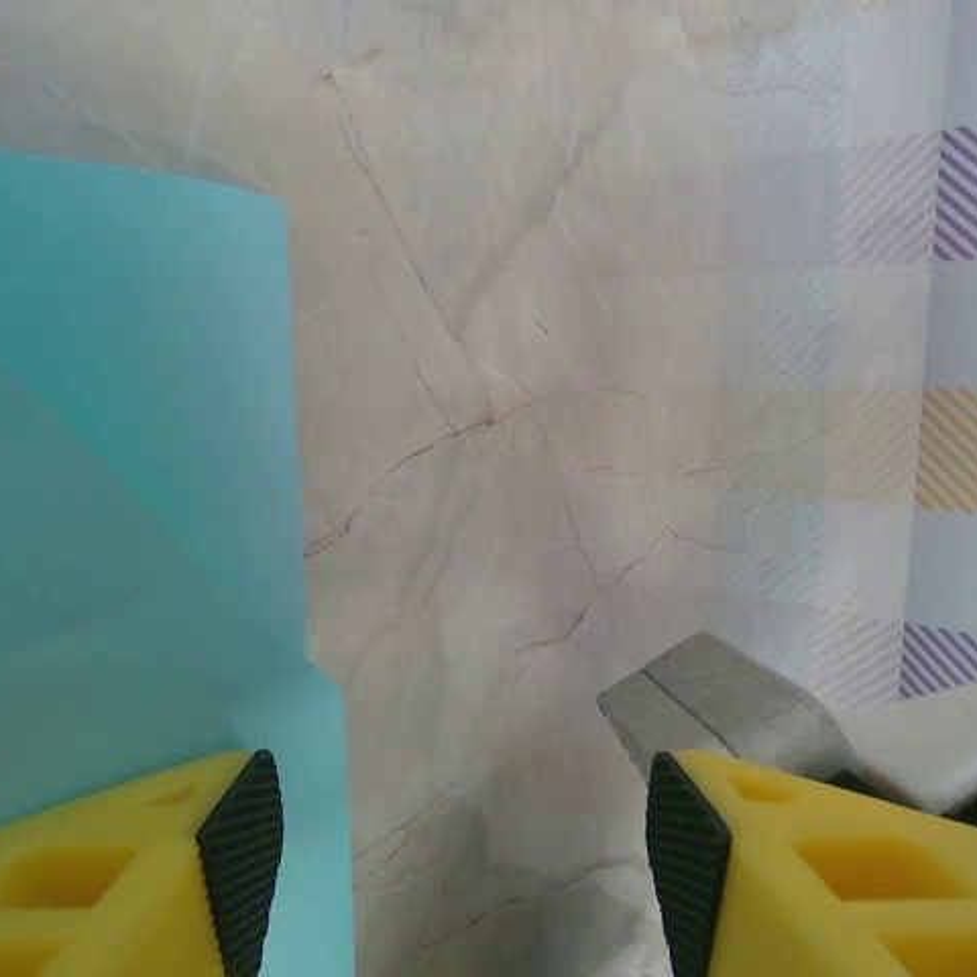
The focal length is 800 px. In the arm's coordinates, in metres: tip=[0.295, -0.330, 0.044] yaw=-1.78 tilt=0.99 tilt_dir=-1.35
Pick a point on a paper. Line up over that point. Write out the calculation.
Paper: pixel (19, 509)
Going straight down, the gripper lands at: (310, 743)
Offset right in the picture ≈ -0.036 m
Offset up in the picture ≈ 0.035 m
Picture right, in the arm's axes = (cos(yaw), sin(yaw)) = (cos(-1.78), sin(-1.78)) = (-0.208, -0.978)
Picture up, in the arm's axes = (-sin(yaw), cos(yaw)) = (0.978, -0.208)
Move = offset right * picture right + offset up * picture up = -0.036 * (-0.208, -0.978) + 0.035 * (0.978, -0.208) = (0.042, 0.028) m
Goal = tip + move = (0.295, -0.330) + (0.042, 0.028) = (0.337, -0.302) m
Distance to move = sqrt(0.042^2 + 0.028^2) = 0.050 m
Lined up already (within 0.02 m)? 0.050 >= 0.02, so no
